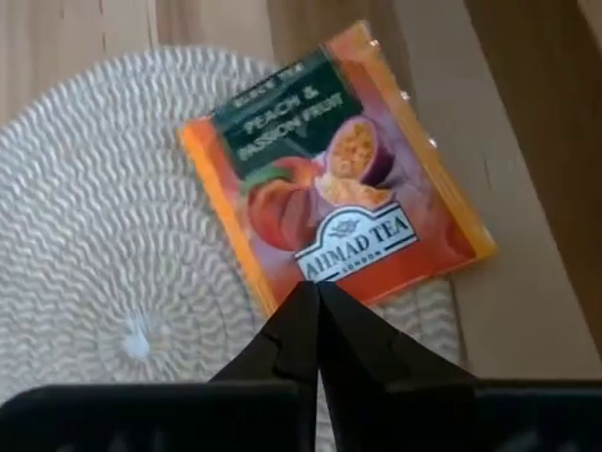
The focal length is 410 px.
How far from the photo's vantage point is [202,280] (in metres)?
0.128

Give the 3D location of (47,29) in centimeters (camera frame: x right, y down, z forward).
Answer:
(-10.5, -8.1, 16.1)

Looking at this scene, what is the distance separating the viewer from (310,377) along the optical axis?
60mm

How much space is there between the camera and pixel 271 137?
12.2cm

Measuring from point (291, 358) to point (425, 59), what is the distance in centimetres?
10.8

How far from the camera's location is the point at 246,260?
0.395 ft

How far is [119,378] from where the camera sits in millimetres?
128

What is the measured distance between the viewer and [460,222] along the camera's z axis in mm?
110

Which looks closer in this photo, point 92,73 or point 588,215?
point 588,215

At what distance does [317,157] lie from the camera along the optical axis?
0.388 ft

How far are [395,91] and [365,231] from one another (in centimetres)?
4.1

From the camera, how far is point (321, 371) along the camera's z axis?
90 mm

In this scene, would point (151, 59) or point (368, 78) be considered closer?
point (368, 78)

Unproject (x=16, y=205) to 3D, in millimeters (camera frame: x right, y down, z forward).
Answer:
(-106, -8, 146)

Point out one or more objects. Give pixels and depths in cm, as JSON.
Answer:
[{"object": "orange peach sachet", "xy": [337, 186], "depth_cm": 11.6}]

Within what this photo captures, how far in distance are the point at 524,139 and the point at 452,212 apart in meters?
0.036

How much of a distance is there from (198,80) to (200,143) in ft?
0.094
